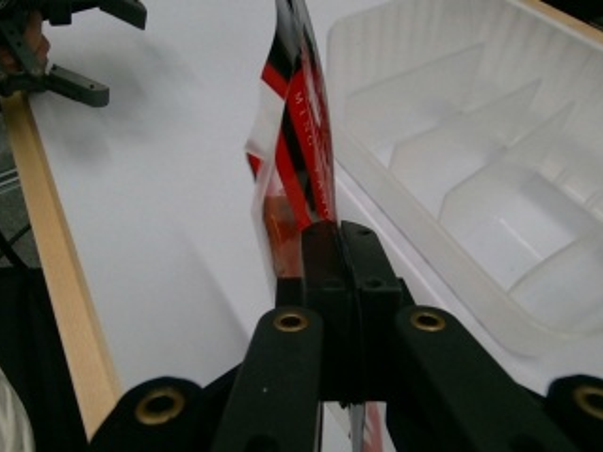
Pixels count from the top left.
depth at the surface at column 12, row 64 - 30.0 cm
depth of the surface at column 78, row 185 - 31.5 cm
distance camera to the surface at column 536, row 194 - 29.9 cm
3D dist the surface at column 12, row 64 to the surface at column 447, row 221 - 33.0 cm
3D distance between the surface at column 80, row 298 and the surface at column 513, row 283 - 28.0 cm
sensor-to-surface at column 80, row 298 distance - 26.2 cm
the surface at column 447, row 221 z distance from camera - 25.5 cm
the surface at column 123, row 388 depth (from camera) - 23.1 cm
